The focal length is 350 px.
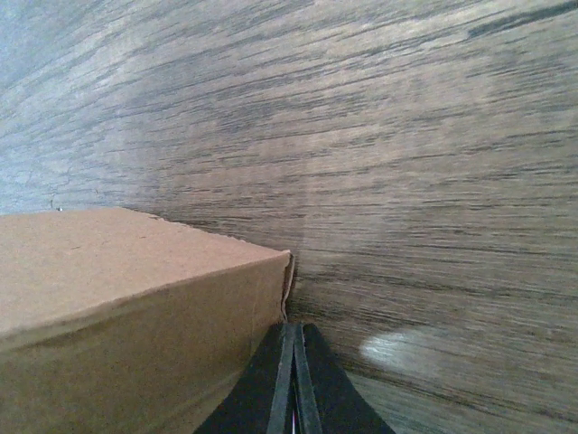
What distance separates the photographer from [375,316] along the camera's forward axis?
86 mm

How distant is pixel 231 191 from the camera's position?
0.111 meters

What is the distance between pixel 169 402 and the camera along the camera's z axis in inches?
2.79

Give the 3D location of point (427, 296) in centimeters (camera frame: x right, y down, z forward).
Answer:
(3.2, 1.8, 7.9)

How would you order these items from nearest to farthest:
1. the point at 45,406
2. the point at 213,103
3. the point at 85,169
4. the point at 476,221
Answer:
the point at 45,406
the point at 476,221
the point at 213,103
the point at 85,169

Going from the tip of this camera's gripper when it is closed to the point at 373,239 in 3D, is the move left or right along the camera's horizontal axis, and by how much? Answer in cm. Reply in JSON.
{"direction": "right", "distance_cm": 1.9}

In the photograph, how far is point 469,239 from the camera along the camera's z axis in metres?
0.074

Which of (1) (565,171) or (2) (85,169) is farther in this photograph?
(2) (85,169)

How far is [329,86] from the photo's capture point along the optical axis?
0.090m

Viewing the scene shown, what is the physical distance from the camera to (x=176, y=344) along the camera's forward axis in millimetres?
69

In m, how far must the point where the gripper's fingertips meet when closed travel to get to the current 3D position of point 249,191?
0.046

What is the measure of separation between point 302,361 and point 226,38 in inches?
3.73

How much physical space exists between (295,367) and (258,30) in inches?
3.56

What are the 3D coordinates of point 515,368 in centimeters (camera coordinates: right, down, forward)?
(4.6, 3.1, 7.0)

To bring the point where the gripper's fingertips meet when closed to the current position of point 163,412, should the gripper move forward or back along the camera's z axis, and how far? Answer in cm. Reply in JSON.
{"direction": "back", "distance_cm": 2.5}

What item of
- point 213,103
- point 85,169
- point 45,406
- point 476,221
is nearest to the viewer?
point 45,406

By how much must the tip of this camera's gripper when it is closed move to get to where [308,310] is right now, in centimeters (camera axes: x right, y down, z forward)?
(0.4, -0.9, 0.2)

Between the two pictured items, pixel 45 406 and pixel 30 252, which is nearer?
pixel 45 406

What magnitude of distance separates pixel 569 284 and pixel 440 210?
1.04 inches

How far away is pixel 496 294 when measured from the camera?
71 millimetres

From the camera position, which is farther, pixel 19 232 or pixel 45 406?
pixel 19 232

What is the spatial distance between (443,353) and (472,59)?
63mm

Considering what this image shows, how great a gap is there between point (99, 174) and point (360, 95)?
12.3 cm

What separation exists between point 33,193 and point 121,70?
10.4 cm

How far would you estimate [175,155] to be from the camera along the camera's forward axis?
0.410 feet

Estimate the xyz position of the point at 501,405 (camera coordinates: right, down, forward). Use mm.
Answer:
(44, 39, 72)

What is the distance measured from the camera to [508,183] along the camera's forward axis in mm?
69
